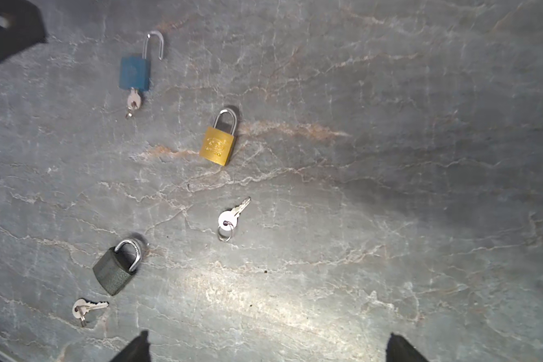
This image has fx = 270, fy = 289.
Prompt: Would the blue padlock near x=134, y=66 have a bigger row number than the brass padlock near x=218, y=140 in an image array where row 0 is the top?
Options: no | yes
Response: no

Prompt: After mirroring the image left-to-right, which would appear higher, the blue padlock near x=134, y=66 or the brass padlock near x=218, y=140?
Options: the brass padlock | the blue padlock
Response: the blue padlock

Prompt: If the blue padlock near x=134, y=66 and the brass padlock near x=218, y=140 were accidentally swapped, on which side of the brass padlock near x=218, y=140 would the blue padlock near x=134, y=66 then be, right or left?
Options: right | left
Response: right

